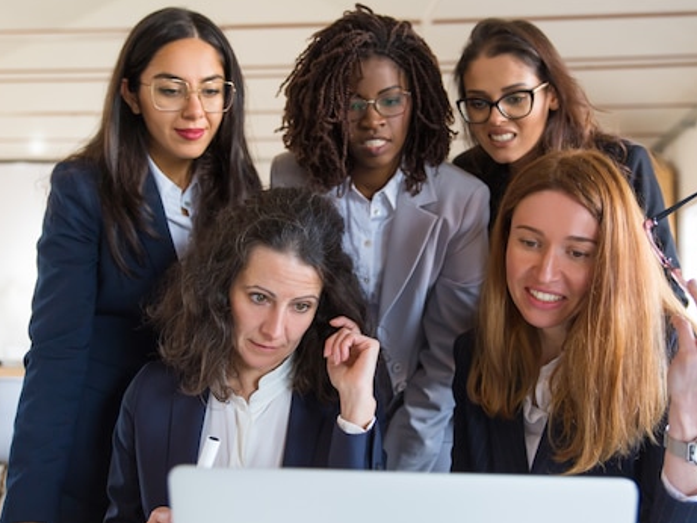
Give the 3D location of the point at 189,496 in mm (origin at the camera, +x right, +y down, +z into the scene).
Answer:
(-140, 207, 748)

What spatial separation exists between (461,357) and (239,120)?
66cm

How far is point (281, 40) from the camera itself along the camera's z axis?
19.4 ft

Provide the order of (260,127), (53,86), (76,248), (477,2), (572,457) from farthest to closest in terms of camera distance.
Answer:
(260,127) > (53,86) > (477,2) > (76,248) > (572,457)

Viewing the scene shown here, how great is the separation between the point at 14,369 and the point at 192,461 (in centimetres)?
416

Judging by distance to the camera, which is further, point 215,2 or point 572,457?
point 215,2

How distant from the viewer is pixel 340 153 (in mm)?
1726

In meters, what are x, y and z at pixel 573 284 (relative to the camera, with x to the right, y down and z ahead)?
(0.37, 0.04, 1.38)

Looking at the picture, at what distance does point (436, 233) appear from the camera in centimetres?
174

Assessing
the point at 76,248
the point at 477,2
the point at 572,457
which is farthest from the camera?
the point at 477,2

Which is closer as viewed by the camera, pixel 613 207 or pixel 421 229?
pixel 613 207

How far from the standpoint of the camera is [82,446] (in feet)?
5.32

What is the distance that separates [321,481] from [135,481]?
2.84ft

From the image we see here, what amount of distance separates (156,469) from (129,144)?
2.15ft

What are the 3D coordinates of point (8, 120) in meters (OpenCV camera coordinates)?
(-3.30, -1.37, 8.23)

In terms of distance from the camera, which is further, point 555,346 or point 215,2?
point 215,2

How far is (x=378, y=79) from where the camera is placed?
5.51ft

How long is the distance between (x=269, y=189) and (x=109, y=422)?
21.7 inches

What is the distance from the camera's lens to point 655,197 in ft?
6.22

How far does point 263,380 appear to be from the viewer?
1537mm

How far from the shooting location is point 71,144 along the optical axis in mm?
9186

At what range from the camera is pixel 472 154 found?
2087mm

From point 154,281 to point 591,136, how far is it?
3.40 feet
